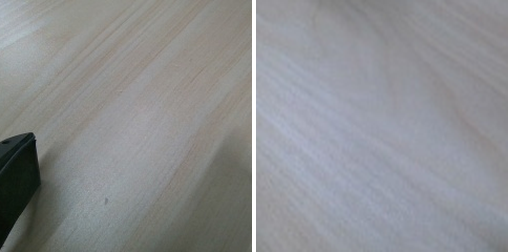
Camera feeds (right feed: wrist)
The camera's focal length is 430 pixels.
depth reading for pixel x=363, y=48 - 17.2 cm.
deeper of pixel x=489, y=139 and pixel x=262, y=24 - Pixel x=262, y=24.
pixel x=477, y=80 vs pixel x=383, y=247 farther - Pixel x=477, y=80.
